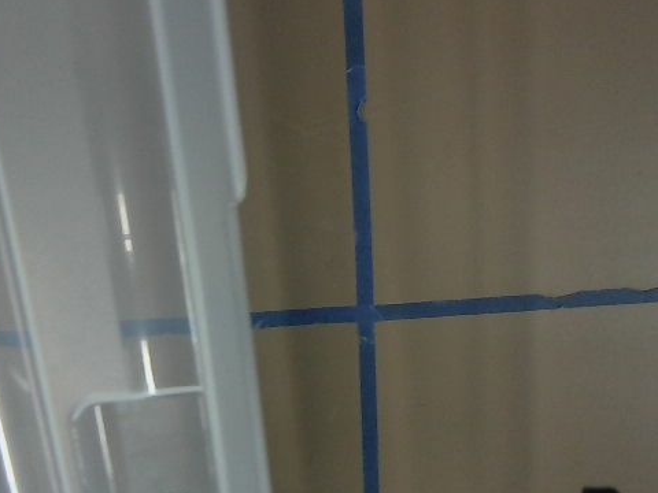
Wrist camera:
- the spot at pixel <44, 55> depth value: 34cm
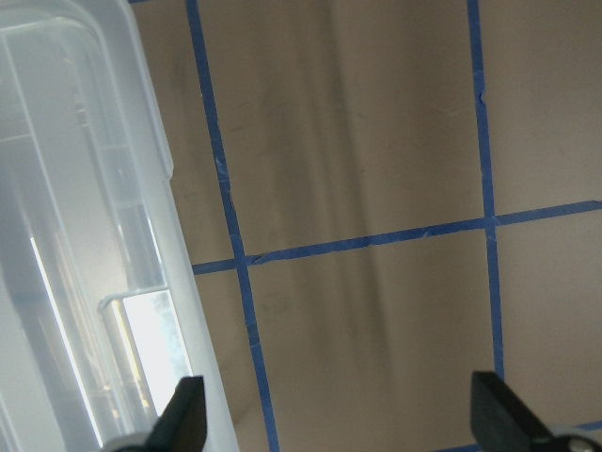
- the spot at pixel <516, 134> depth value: 40cm
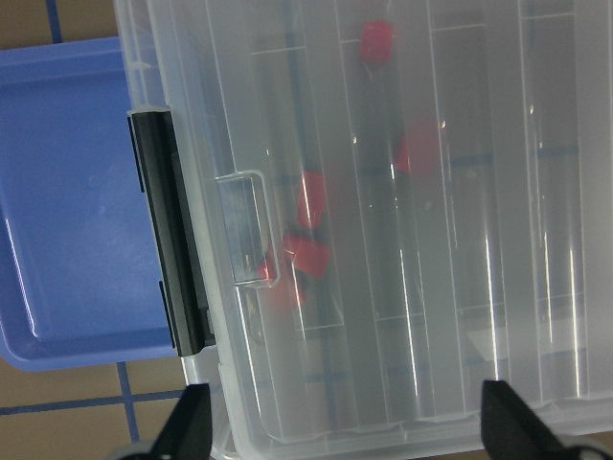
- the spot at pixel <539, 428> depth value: 11cm
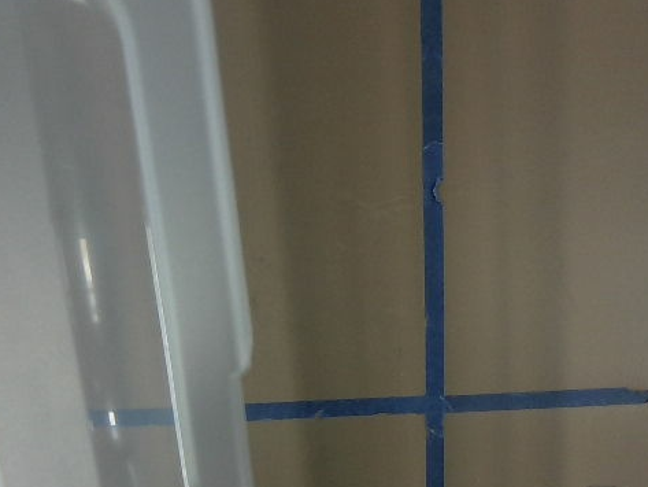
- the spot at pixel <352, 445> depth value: 34cm
